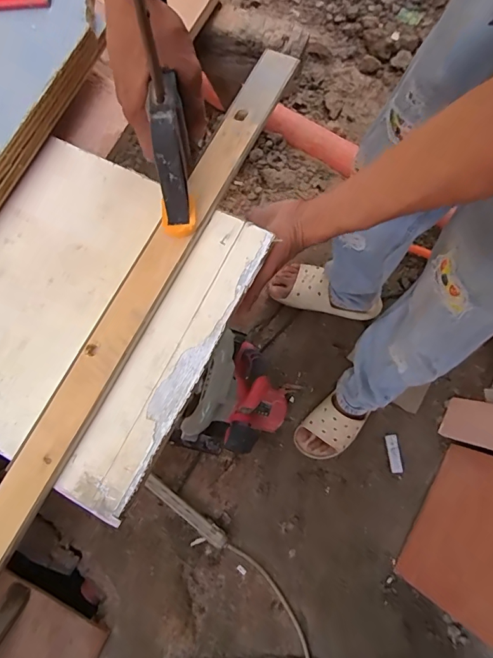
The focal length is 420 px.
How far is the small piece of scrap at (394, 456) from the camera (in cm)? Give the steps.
Edge pixels: (390, 433), (398, 475)
True span ≈ 9.6 cm
Span in the image = √((398 − 390)² + (475 − 433)²) = 43 px
Depth = focal length × true span ÷ span in the image = 420 × 9.6 ÷ 43 = 93.8 cm
